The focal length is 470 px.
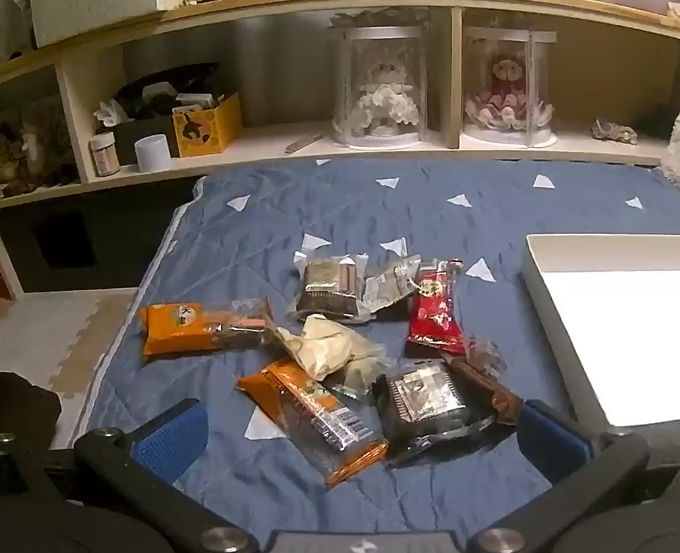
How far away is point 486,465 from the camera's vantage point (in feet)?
1.089

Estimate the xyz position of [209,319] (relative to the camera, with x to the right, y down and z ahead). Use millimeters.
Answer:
(-125, 41, 437)

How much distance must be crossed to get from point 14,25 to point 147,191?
521mm

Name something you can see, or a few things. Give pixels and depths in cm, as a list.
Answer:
- white shallow box (542,304): 45.5 cm
- dark pack (422,394): 35.7 cm
- red pack (434,312): 45.2 cm
- cream wrapper (329,341): 40.1 cm
- orange pack (178,329): 42.0 cm
- blue quilt (263,225): 61.9 cm

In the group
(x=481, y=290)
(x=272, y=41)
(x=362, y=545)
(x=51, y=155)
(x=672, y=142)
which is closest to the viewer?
(x=362, y=545)

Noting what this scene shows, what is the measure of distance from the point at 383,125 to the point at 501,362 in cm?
54.4

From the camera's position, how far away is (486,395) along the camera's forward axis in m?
0.354

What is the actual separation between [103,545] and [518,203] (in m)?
0.689

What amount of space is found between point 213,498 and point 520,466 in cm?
23.7

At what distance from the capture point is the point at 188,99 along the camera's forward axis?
2.730ft

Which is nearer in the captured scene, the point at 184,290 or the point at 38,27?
the point at 184,290

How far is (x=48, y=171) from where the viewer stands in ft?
2.888

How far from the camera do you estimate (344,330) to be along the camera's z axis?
1.402ft

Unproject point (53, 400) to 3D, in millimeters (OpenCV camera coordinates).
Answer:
(-448, 187, 612)

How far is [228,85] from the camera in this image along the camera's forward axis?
1022 mm

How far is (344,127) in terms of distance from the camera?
32.51 inches

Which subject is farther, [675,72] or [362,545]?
[675,72]

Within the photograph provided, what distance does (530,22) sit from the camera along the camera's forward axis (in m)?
0.712
